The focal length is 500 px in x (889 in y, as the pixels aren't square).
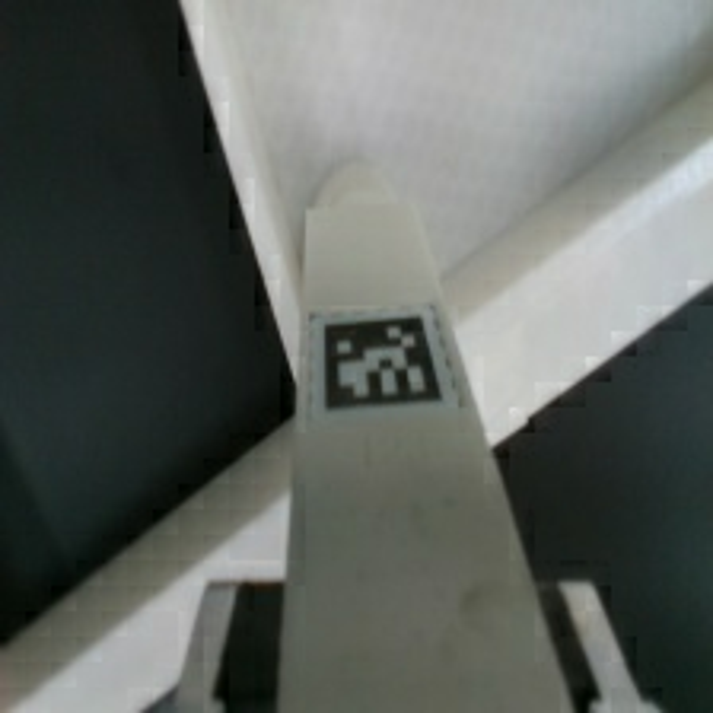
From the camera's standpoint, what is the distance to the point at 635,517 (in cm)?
21.2

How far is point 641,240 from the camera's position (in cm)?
15.4

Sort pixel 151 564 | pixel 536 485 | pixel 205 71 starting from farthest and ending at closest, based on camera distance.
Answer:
pixel 536 485 → pixel 151 564 → pixel 205 71

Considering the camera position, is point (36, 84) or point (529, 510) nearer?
point (36, 84)

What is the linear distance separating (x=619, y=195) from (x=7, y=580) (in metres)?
0.23

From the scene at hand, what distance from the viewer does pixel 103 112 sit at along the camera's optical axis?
6.20 inches

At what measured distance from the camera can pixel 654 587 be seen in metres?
0.22

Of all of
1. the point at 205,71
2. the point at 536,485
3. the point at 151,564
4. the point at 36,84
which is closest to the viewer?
the point at 205,71

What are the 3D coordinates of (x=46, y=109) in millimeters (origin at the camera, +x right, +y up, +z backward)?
(-97, 42, -156)

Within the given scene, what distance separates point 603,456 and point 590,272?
0.222ft

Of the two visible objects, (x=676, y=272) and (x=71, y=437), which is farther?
(x=71, y=437)

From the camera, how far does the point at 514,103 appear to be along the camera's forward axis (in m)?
0.17

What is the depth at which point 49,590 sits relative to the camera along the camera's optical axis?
0.634ft

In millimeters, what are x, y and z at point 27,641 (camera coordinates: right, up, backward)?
(-125, -61, -188)

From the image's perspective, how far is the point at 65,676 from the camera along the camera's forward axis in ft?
0.55

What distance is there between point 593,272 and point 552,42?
0.146 feet

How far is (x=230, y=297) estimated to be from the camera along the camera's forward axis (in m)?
0.17

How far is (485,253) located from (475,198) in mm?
11

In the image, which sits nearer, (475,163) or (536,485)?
(475,163)

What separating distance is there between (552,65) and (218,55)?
106 mm

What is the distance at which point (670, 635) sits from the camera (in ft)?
0.75

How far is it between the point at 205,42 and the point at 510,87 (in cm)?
9.6

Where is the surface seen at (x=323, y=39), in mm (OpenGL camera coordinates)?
(-12, 54, -157)
